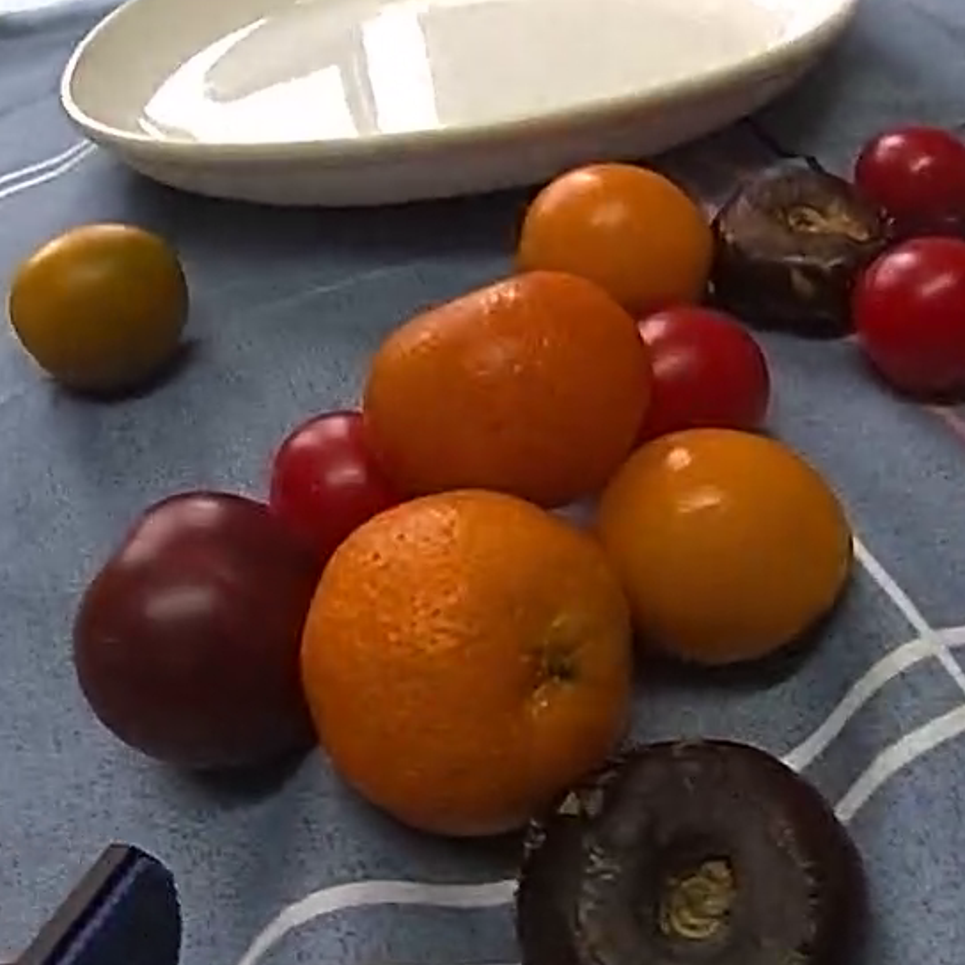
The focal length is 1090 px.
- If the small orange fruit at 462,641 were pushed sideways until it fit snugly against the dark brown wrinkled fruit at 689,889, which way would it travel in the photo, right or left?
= right
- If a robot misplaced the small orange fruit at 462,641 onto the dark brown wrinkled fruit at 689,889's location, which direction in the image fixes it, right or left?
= left
